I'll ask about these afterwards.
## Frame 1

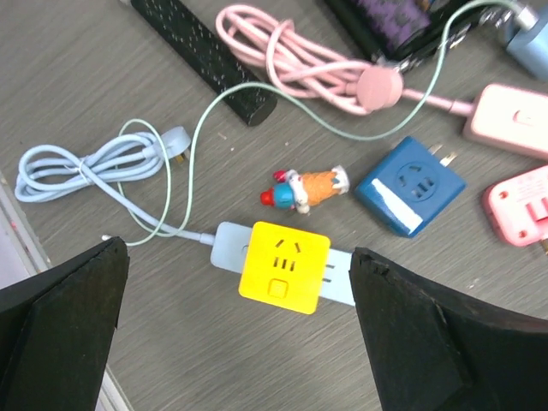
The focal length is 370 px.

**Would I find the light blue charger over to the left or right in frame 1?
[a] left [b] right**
[b] right

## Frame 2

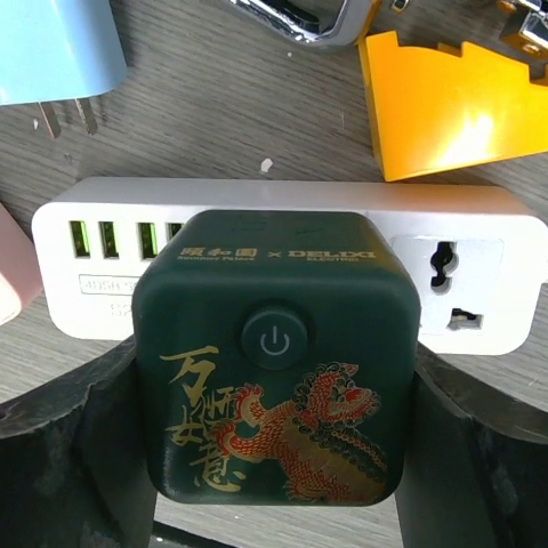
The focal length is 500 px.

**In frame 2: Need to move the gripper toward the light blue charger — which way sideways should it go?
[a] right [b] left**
[b] left

